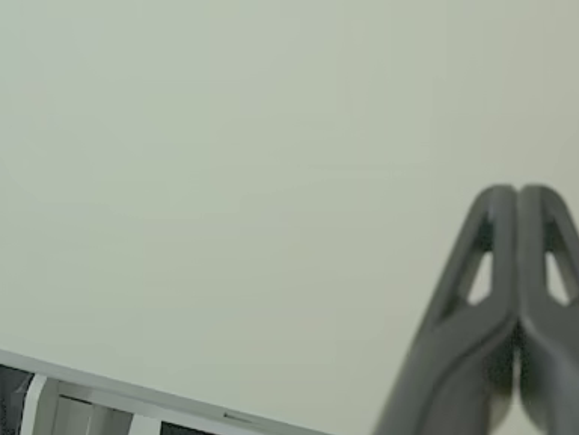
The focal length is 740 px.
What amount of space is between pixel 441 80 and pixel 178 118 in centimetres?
27.4

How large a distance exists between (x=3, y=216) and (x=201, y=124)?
10.07 inches

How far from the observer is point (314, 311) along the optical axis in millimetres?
939

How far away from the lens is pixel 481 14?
2.280 ft

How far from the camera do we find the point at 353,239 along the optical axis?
34.25 inches

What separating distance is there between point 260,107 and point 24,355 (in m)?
0.469

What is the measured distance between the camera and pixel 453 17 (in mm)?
703

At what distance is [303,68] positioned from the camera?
2.510ft

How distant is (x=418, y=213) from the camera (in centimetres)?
83.6

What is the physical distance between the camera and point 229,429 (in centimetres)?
108.1

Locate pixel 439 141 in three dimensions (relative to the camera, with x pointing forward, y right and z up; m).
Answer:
(0.781, 0.155, 0.081)

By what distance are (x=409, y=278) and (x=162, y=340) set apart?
318mm

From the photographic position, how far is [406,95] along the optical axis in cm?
75.9

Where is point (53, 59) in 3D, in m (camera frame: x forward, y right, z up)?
(0.810, -0.223, 0.156)

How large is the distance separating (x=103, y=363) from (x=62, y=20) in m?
0.446

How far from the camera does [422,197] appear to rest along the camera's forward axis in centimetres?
82.4

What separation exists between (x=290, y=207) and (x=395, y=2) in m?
0.268

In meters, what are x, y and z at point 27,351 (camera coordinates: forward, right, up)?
(1.042, -0.307, -0.161)
